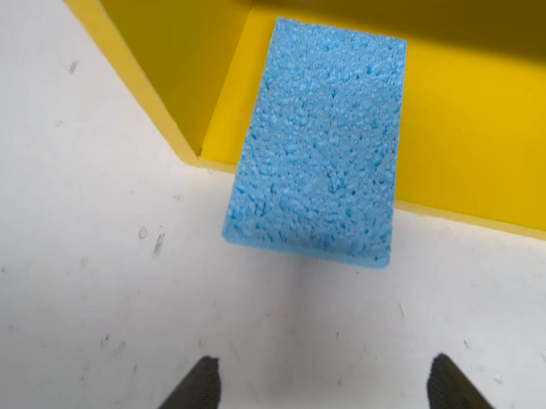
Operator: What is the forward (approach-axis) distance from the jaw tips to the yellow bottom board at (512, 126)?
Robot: 120 mm
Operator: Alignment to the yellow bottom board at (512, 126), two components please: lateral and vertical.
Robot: 111 mm to the right, 30 mm up
